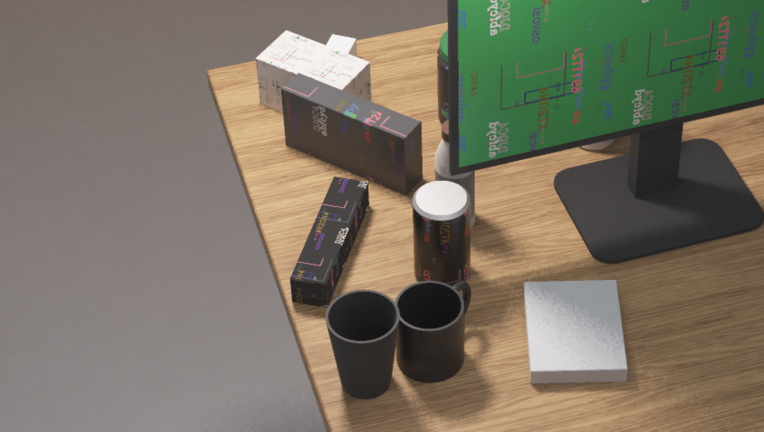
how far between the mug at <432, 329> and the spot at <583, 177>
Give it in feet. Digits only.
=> 1.2
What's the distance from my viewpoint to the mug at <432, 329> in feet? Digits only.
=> 6.8
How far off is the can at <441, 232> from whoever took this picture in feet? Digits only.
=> 7.1
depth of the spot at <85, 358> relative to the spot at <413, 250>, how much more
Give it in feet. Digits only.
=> 3.3
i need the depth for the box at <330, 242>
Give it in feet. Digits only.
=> 7.4
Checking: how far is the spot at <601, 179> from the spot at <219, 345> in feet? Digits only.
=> 3.7
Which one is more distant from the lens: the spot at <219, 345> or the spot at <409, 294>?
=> spot at <219, 345>
